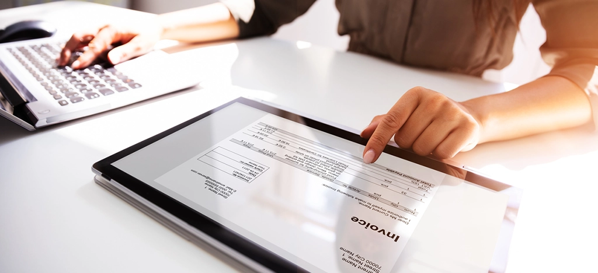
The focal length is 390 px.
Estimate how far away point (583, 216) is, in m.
0.45
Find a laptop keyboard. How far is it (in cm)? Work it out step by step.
Position in the image: (69, 77)
Edges: (7, 49), (140, 87)
Apparent size = sqrt((140 - 7)^2 + (87 - 49)^2) = 138 px
True size ≈ 23.0 cm
Depth = focal length * true size / apparent size = 390 * 23.0 / 138 = 65.0 cm
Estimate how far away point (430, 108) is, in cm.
52.6
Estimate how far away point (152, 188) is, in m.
0.42
